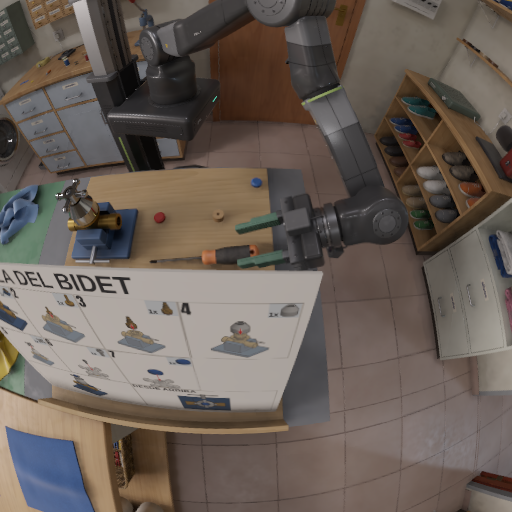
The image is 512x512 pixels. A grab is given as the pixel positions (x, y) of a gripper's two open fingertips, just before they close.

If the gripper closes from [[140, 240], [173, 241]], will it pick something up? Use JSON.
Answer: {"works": false, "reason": "misses"}

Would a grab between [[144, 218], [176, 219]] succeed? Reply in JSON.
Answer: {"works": true}

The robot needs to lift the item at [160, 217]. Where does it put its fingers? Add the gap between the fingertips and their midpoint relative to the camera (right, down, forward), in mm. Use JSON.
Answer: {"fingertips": [[150, 224], [170, 213]], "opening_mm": 48, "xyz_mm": [-193, -74, 484]}

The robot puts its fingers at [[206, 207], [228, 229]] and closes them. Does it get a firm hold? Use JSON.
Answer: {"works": true}

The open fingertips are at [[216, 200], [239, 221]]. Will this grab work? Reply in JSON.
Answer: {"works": false, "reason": "misses"}

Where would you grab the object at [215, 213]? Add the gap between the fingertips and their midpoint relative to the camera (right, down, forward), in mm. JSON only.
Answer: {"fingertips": [[207, 218], [229, 216]], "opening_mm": 44, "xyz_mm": [-74, -76, 493]}

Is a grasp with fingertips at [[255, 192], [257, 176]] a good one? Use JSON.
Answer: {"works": true}

